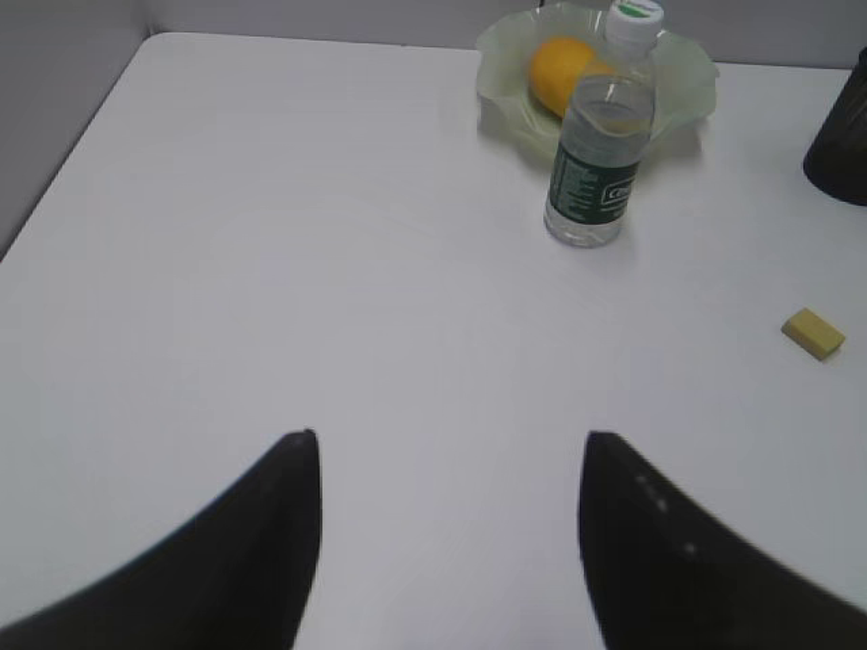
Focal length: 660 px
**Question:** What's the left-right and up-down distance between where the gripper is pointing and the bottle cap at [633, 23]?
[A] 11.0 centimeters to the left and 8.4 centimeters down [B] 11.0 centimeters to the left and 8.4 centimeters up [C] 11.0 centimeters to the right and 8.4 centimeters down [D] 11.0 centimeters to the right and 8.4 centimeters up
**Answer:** D

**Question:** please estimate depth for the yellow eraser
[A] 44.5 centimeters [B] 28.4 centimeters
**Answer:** A

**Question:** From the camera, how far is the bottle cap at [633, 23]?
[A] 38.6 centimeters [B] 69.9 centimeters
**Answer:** A

